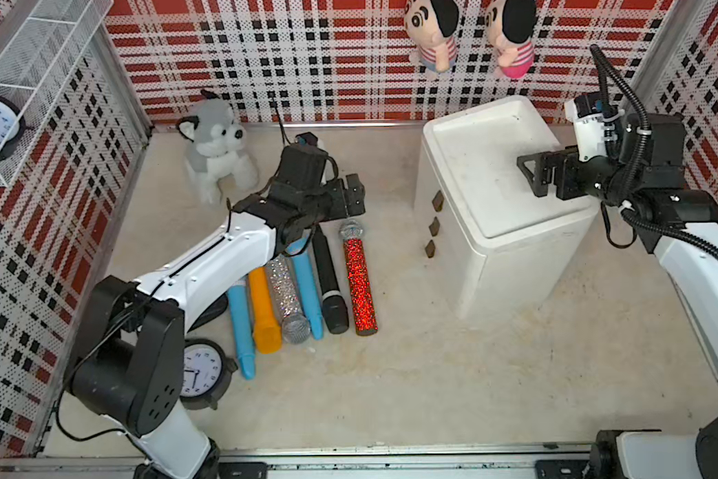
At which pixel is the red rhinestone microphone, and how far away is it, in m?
(361, 293), 0.925 m
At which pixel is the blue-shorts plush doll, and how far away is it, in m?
(431, 16), 0.928 m
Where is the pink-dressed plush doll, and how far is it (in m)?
(511, 14), 0.955 m
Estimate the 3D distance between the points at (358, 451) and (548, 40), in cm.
89.7
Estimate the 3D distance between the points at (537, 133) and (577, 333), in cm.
37.0
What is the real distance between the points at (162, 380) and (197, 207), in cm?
66.1
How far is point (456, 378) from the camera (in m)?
0.863
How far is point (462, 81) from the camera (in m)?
1.213
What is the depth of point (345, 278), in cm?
96.4
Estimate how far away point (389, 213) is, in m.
1.072
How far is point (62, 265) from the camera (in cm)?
95.2
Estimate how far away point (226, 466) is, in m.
0.764
